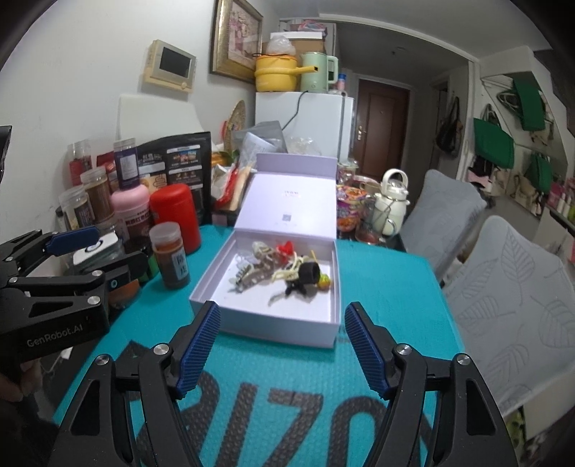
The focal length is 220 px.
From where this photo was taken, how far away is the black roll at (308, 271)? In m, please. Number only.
0.375
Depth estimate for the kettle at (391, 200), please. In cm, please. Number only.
56.0
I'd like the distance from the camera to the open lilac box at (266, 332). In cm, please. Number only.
30.4
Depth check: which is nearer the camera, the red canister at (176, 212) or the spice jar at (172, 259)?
spice jar
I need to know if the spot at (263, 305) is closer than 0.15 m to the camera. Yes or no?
No
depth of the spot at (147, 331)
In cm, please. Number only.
30.0
